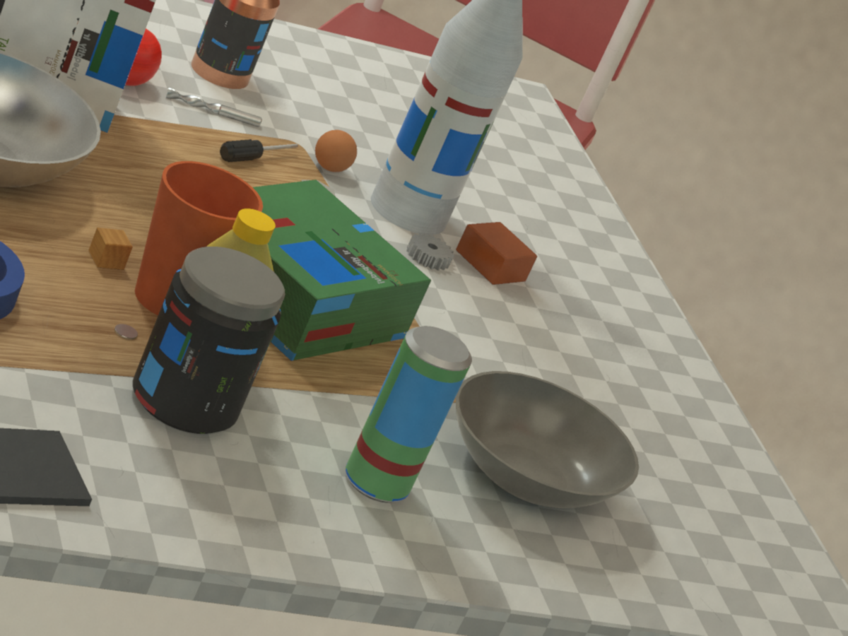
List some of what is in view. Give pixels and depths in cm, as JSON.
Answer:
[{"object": "can", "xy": [408, 413], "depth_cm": 174.5}]

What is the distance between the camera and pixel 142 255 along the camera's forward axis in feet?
6.432

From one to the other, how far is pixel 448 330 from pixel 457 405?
20.3 centimetres

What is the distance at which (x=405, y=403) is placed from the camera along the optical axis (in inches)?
68.62

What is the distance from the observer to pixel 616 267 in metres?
2.292

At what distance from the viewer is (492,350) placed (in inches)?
80.98

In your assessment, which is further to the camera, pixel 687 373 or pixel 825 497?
pixel 825 497

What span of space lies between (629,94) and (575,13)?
1.526 meters

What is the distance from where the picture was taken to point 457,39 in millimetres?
2105

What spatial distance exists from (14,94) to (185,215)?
29.4 centimetres

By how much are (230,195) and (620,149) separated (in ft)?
9.941

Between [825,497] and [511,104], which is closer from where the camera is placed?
[511,104]

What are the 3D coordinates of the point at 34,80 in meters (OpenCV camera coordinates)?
(-0.337, -0.206, 2.046)

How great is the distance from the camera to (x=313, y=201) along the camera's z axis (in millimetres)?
2021

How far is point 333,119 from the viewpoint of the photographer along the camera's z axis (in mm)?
2326

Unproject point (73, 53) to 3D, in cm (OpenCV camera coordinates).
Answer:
(-30.8, -23.3, 208.0)

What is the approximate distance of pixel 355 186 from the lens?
222.1 centimetres

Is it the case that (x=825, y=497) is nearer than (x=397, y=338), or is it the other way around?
(x=397, y=338)
